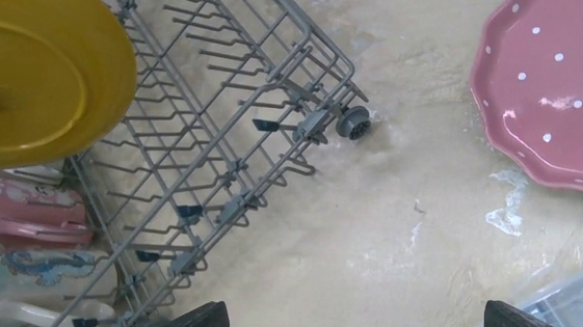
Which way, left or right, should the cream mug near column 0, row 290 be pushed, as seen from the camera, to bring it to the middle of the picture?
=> right
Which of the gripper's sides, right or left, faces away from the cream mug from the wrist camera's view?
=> right
